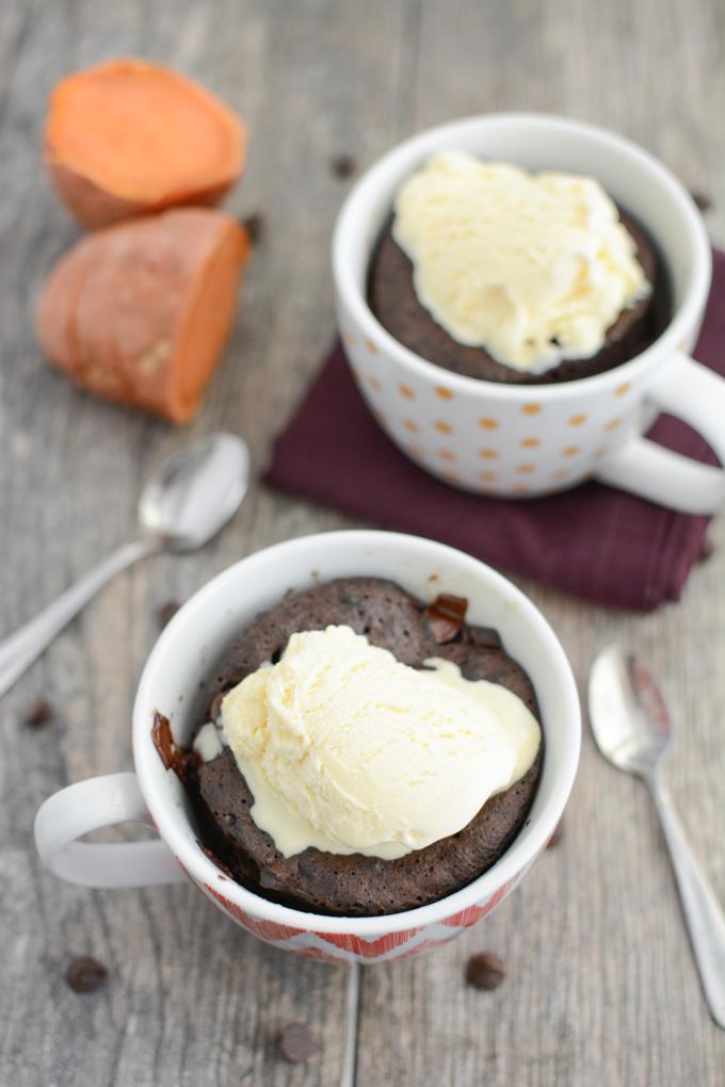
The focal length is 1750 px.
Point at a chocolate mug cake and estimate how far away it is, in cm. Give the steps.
Position in the image: (360, 750)
Opposite edges: (191, 799), (534, 701)
Size in the image = √((534 − 191)² + (799 − 701)²) = 357 px
Physical size ≈ 8.2 cm
Distance = focal length × physical size ÷ size in the image = 1750 × 8.2 ÷ 357 = 40.2 cm
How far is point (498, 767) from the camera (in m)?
0.40
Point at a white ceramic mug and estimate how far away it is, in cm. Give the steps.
Position in the image: (182, 693)
Opposite edges: (44, 858), (557, 641)
Size in the image = √((557 − 44)² + (858 − 641)²) = 557 px
Physical size ≈ 13.3 cm
Distance = focal length × physical size ÷ size in the image = 1750 × 13.3 ÷ 557 = 41.8 cm
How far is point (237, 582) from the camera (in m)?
0.43
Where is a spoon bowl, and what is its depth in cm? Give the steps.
Position in the image: (627, 713)
Opposite edges: (609, 647), (646, 777)
Size in the image = √((646 − 609)² + (777 − 647)²) = 135 px
Physical size ≈ 3.8 cm
Distance = focal length × physical size ÷ size in the image = 1750 × 3.8 ÷ 135 = 49.3 cm
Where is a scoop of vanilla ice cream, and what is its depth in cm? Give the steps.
Position in the image: (370, 746)
Opposite edges: (226, 737), (535, 755)
Size in the image = √((535 − 226)² + (755 − 737)²) = 310 px
Physical size ≈ 7.1 cm
Distance = focal length × physical size ÷ size in the image = 1750 × 7.1 ÷ 310 = 40.1 cm
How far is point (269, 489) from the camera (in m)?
0.54
